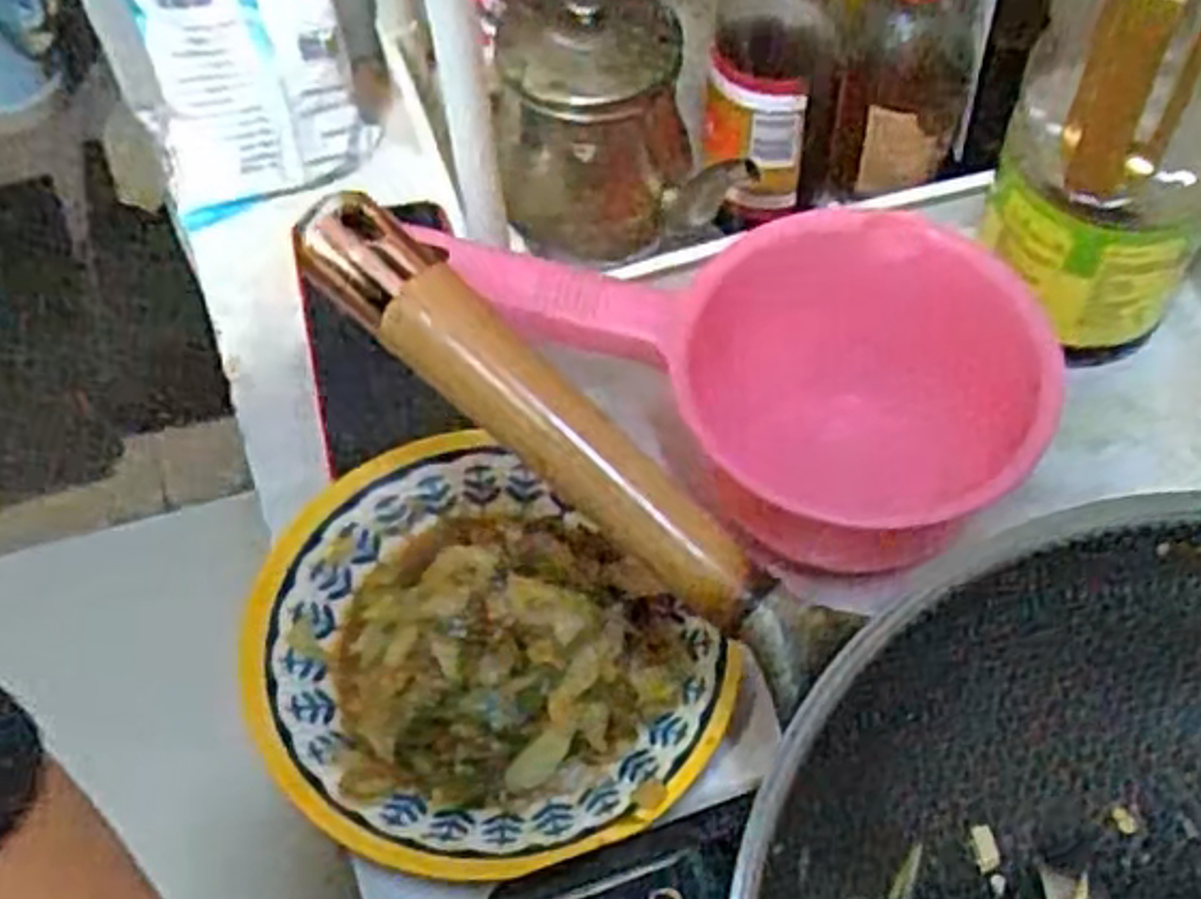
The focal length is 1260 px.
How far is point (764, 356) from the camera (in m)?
0.539
